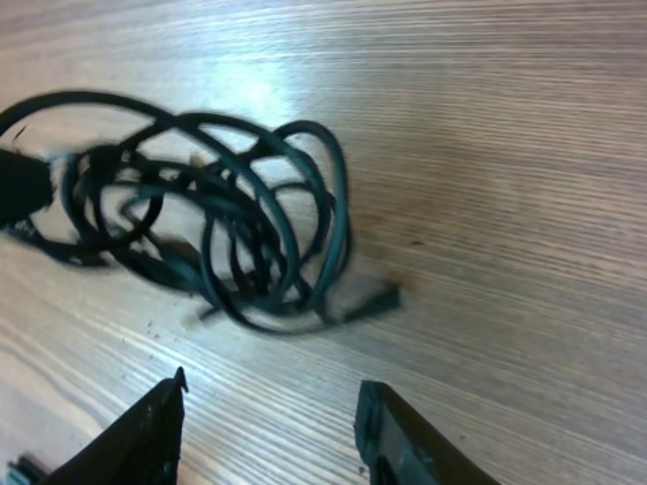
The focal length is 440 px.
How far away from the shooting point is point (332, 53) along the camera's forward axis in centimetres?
27.9

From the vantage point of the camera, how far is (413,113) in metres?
0.264

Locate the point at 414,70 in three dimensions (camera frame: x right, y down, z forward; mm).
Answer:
(52, -100, 261)

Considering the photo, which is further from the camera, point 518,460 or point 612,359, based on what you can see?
point 518,460

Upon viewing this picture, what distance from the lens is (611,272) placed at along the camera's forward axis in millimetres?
234

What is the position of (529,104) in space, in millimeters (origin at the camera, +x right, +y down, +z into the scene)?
(106, -72, 240)

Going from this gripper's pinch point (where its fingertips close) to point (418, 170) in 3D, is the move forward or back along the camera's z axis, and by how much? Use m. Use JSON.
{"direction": "forward", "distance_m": 0.172}

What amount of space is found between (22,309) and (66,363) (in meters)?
0.089

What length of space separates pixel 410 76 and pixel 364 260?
114mm

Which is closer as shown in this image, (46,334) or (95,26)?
(95,26)

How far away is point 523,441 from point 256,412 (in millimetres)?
181

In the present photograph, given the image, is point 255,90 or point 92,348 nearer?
point 255,90

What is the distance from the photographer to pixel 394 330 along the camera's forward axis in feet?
0.927

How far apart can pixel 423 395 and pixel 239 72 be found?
251 mm

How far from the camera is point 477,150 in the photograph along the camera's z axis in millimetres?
252

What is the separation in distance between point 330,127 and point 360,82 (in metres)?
0.032

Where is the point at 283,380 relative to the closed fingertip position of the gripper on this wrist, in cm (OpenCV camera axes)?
(-1.9, 6.7, 22.6)

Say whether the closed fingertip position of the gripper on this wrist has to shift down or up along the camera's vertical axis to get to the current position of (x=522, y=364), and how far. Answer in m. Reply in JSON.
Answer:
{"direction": "down", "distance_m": 0.033}

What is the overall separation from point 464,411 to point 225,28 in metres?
0.301

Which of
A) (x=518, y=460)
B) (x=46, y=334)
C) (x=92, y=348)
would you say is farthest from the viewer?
(x=46, y=334)

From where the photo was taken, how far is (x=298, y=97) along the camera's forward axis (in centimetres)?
29.2

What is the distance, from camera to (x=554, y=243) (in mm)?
243

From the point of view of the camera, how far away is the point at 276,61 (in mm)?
296

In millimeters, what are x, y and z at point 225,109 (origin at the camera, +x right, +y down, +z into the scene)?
(-73, -98, 316)

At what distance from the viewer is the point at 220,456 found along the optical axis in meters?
0.353

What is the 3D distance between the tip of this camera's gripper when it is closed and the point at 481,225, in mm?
194

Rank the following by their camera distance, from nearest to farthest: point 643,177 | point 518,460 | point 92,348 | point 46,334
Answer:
point 643,177, point 518,460, point 92,348, point 46,334
